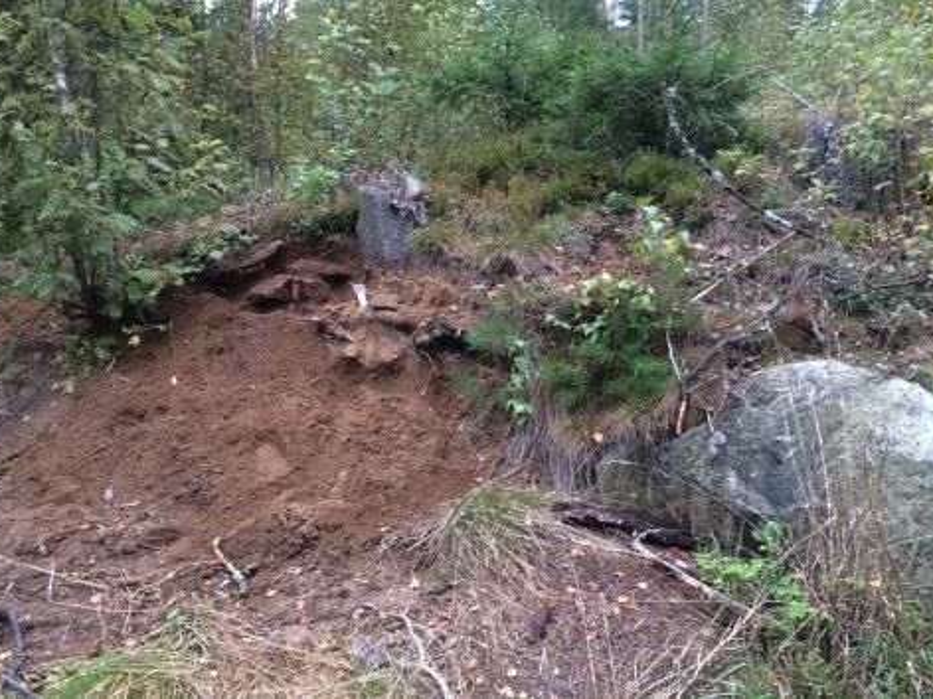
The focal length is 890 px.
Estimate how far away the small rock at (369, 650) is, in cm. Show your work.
Endpoints: (349, 652), (388, 652)
True size ≈ 14.7 cm
Apparent size = 388 - 349 = 39 px
Depth = focal length × true size / apparent size = 890 × 14.7 / 39 = 335.5 cm
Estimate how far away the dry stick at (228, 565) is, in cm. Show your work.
Endpoints: (213, 539), (247, 592)
True size ≈ 27.7 cm
Apparent size = √((247 - 213)² + (592 - 539)²) = 63 px
Depth = focal length × true size / apparent size = 890 × 27.7 / 63 = 391.3 cm
